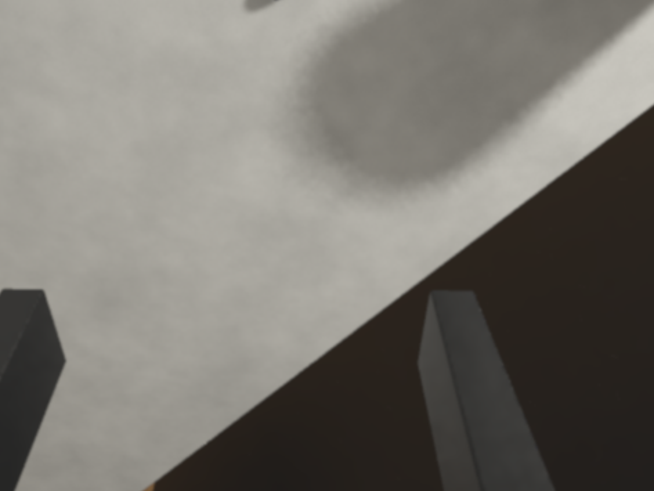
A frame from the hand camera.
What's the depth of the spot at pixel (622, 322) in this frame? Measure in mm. 650 mm
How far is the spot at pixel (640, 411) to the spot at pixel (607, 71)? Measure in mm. 392 mm
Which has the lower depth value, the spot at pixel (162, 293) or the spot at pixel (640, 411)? the spot at pixel (162, 293)
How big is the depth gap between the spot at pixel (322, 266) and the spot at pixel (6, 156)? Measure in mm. 59 mm
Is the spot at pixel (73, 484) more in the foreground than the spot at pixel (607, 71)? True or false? false
